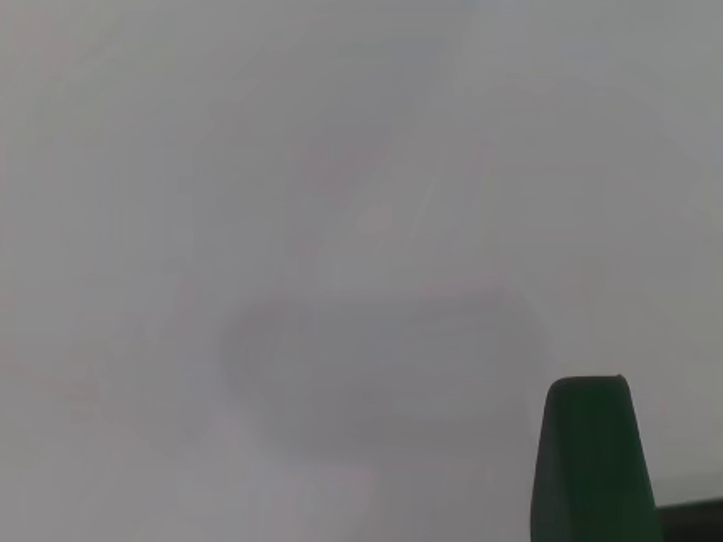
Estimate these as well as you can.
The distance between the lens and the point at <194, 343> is 36 centimetres.
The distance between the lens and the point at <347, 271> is 37 centimetres.
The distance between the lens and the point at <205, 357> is 36 centimetres.
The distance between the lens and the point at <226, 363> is 36 centimetres.
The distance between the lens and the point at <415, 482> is 32 centimetres.
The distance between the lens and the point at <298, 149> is 40 centimetres.
